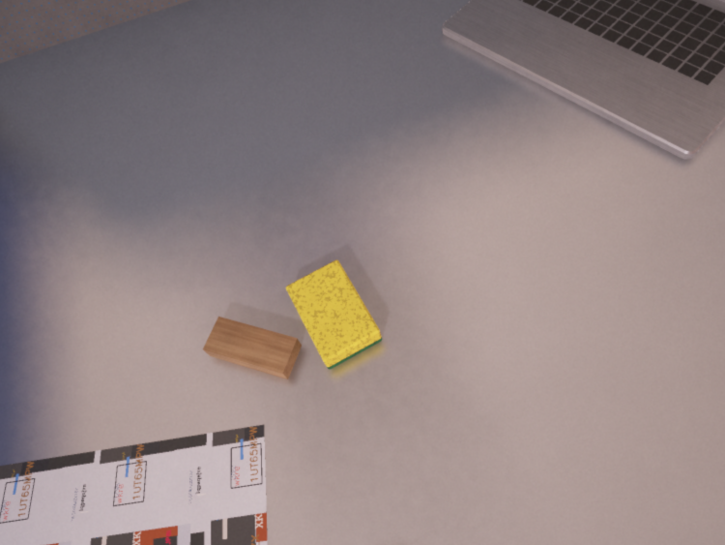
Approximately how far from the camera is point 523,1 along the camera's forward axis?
70.1 cm

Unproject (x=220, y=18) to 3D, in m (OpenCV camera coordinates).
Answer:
(-0.201, -0.359, 0.790)

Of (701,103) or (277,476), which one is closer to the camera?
(277,476)

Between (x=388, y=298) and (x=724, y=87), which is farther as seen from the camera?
(x=724, y=87)

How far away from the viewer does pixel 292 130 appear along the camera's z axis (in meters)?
0.67

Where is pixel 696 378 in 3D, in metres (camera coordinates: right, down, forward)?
(0.282, 0.089, 0.470)

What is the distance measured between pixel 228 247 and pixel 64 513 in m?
0.29

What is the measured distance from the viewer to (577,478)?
44.7cm

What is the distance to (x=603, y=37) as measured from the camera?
652 mm

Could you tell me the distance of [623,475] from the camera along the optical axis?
0.44 m

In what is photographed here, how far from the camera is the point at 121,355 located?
559 millimetres

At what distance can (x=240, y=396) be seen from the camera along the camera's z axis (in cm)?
52.1

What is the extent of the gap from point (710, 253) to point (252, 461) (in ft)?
1.51

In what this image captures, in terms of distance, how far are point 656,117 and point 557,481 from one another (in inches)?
15.43

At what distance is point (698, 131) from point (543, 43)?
20.4 centimetres

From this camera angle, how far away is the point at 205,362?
0.54m

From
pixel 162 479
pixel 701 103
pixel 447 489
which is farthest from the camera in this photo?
pixel 701 103
